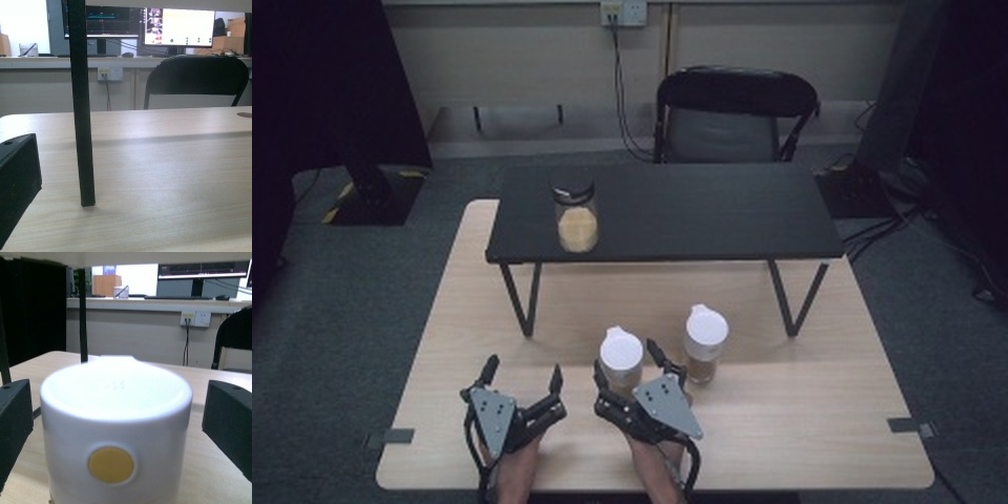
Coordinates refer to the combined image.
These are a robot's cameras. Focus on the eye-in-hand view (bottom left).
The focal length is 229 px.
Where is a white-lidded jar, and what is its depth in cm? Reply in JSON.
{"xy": [115, 425], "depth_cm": 6.7}
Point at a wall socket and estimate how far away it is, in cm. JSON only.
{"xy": [195, 318], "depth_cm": 138.4}
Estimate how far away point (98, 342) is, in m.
1.705
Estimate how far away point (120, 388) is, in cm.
8.6
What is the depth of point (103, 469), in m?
0.073
